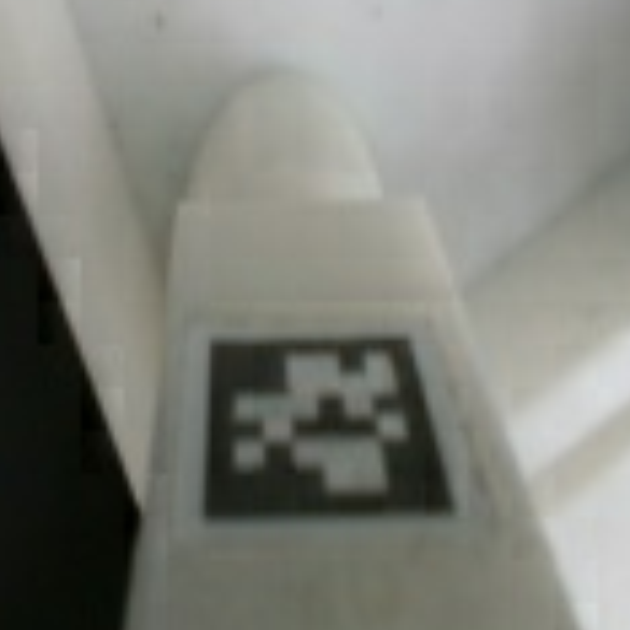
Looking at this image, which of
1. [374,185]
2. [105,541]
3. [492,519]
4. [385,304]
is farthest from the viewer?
[105,541]

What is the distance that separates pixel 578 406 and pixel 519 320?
0.01 metres

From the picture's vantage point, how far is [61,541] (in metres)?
0.15

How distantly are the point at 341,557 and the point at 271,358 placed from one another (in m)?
0.02

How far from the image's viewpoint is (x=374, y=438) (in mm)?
78

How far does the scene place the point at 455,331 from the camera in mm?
89

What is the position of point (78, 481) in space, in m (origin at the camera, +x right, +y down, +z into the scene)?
(-0.042, 0.017, 0.149)

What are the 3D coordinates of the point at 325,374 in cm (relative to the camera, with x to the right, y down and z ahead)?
(0.1, 0.3, 8.3)

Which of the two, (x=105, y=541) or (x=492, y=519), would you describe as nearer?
(x=492, y=519)

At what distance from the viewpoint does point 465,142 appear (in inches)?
5.49

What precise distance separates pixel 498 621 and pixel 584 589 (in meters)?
0.07

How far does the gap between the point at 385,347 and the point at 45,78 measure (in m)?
0.05

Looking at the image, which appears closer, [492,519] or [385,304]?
[492,519]

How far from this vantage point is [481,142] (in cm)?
14.0

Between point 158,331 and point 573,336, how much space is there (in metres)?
0.06

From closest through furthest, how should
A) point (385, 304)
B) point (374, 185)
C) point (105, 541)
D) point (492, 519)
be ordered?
point (492, 519), point (385, 304), point (374, 185), point (105, 541)

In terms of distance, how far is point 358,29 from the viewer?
5.22 inches

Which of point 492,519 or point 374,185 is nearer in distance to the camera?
point 492,519

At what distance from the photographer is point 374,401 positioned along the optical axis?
8.1cm

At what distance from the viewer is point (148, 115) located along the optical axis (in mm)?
132

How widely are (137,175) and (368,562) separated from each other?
77 mm

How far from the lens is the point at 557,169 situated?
143 mm

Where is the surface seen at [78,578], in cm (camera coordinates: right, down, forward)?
(-4.4, 2.7, 15.4)
